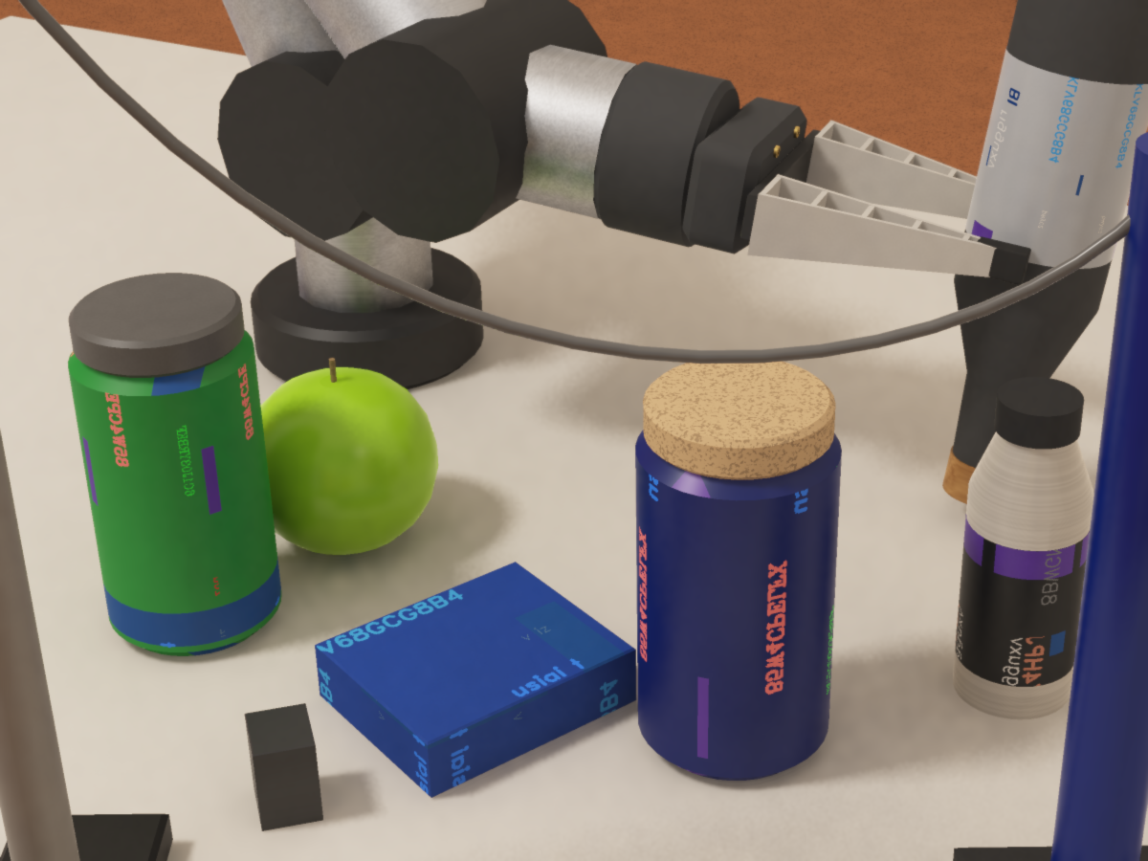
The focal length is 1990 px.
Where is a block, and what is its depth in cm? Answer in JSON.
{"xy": [284, 766], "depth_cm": 68.5}
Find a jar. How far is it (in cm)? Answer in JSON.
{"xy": [736, 566], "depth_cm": 66.4}
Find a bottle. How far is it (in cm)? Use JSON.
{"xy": [1048, 193], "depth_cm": 77.4}
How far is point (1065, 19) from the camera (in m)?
0.749
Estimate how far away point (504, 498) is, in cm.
89.2
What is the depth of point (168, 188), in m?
1.230
